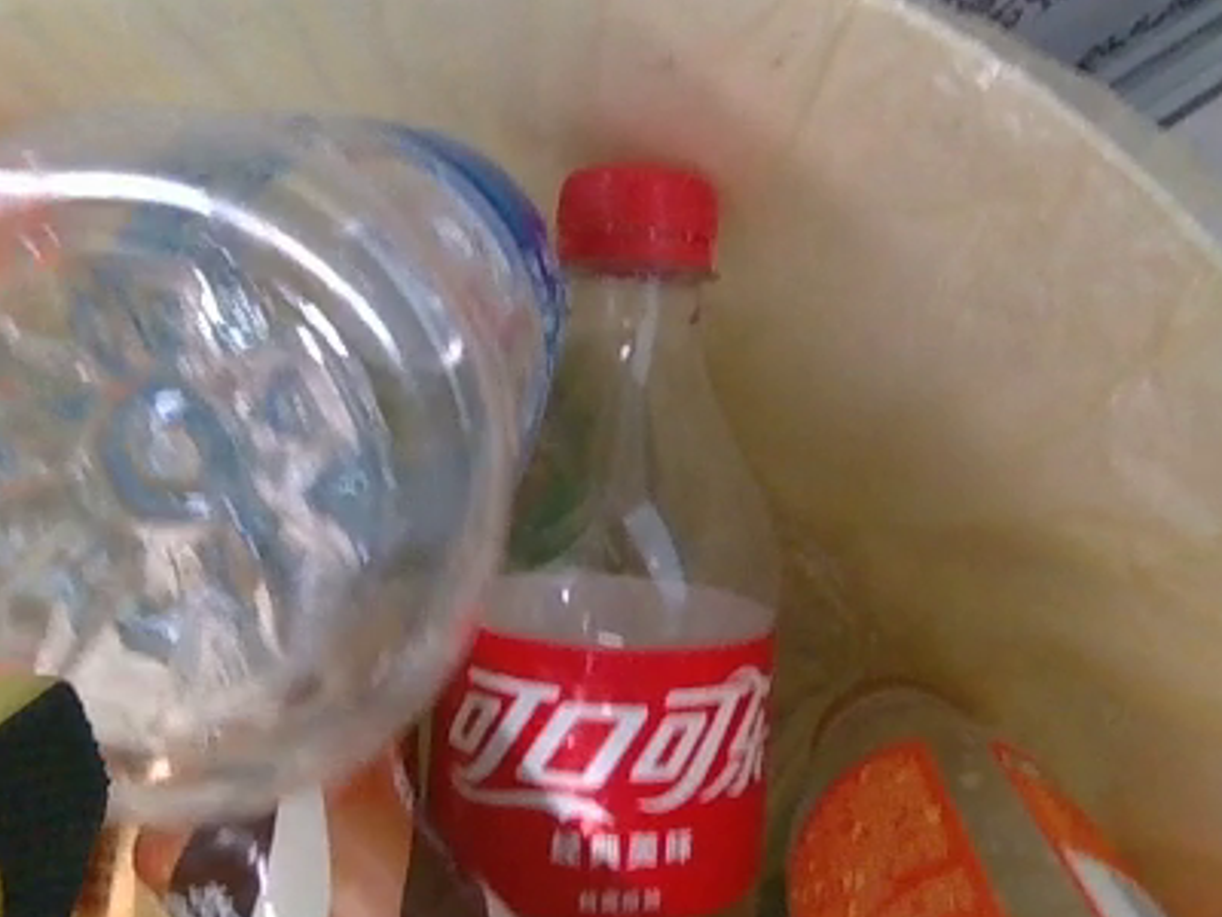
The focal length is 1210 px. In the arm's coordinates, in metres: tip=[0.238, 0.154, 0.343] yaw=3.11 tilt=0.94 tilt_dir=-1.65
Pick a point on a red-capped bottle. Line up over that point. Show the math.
Red-capped bottle: pixel (603, 722)
Spot straight below the gripper: (628, 843)
Gap right in the image ≈ -0.006 m
Gap up in the image ≈ 0.018 m
Image right, in the arm's axes = (cos(yaw), sin(yaw)) = (cos(3.11), sin(3.11)) = (-1.000, 0.032)
Image up, in the arm's axes = (-sin(yaw), cos(yaw)) = (-0.032, -1.000)
Move = gap right * image right + gap up * image up = -0.006 * (-1.000, 0.032) + 0.018 * (-0.032, -1.000) = (0.005, -0.018) m
New position = tip + move = (0.238, 0.154) + (0.005, -0.018) = (0.243, 0.136) m
Length of the move = sqrt(0.005^2 + (-0.018)^2) = 0.019 m
Lined up before moving (within 0.02 m)? 0.019 < 0.02, so yes
